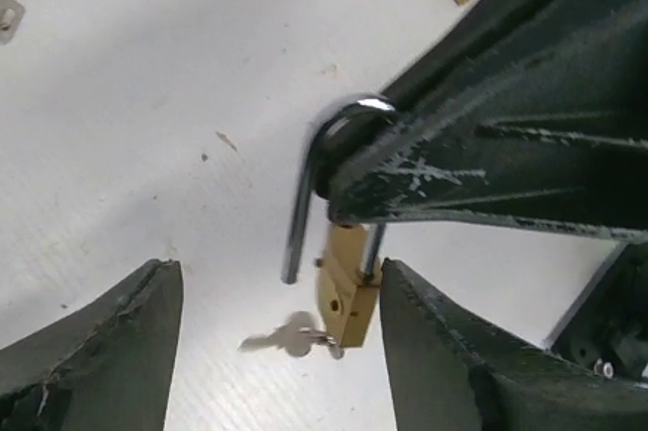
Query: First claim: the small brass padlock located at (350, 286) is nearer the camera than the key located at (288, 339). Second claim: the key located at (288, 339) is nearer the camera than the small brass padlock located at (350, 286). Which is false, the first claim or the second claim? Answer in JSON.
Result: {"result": "the second claim"}
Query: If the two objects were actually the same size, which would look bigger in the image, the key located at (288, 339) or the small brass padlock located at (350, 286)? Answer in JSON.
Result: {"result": "the small brass padlock"}
